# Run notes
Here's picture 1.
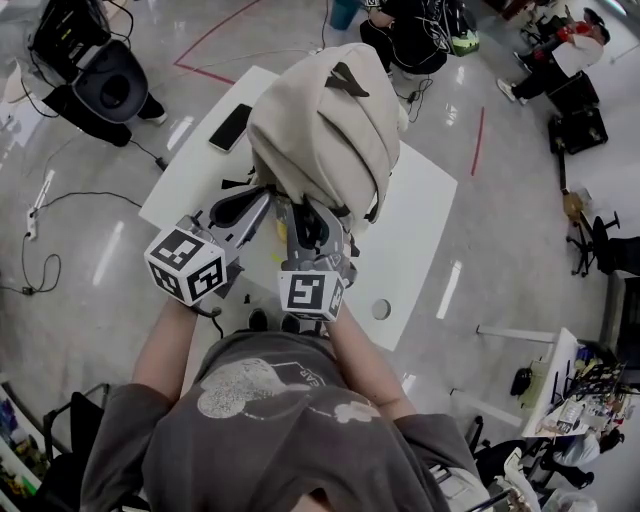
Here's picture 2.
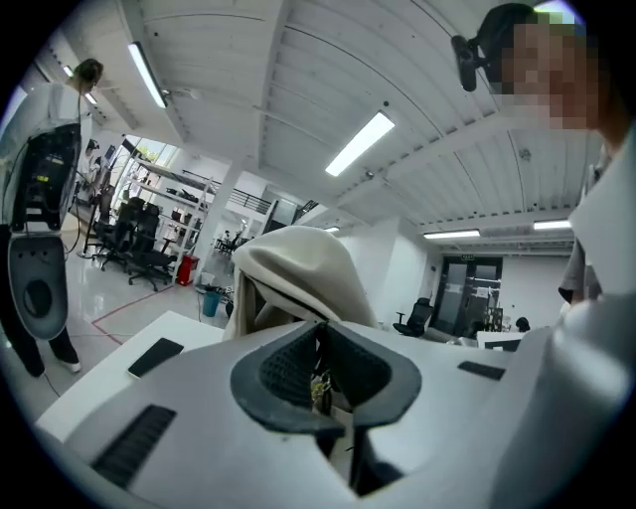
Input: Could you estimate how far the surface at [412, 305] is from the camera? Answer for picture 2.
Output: ~11.6 ft
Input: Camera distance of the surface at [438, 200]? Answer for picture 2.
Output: ~7.5 ft
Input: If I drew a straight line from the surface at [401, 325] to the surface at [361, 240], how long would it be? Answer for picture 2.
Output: ~8.2 ft
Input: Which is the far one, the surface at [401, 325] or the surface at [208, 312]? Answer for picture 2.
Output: the surface at [401, 325]
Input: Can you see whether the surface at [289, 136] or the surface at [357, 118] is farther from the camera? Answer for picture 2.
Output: the surface at [289, 136]
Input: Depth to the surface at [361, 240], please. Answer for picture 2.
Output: ~14.1 ft
